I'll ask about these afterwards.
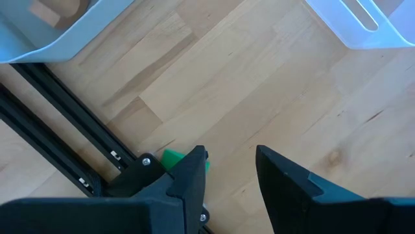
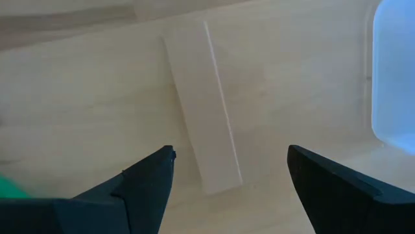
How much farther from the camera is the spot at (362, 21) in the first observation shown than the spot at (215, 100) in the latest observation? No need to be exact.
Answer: 114 millimeters
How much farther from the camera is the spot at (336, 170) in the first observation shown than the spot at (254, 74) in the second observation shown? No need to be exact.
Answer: 145 millimeters
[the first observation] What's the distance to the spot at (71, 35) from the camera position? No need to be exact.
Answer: 212 millimeters
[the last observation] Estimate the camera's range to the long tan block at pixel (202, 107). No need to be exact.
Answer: 161 millimeters
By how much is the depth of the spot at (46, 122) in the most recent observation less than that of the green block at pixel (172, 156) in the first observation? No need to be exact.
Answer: 133 millimeters
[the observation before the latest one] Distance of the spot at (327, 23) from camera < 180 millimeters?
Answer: nope
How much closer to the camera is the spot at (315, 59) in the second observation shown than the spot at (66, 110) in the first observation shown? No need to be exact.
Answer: 82 millimeters
